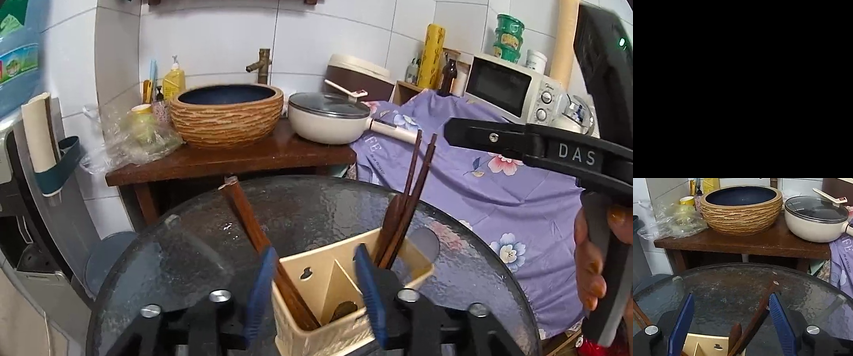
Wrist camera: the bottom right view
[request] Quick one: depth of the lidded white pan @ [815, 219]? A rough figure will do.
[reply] 59cm, roughly.
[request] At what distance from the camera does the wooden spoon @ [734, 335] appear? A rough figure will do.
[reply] Roughly 21cm from the viewpoint.
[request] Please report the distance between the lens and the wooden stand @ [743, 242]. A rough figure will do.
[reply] That's 72cm.
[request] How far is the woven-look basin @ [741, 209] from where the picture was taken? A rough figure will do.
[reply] 64cm from the camera.
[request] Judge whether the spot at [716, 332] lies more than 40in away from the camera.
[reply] no
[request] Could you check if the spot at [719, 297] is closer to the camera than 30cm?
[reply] no
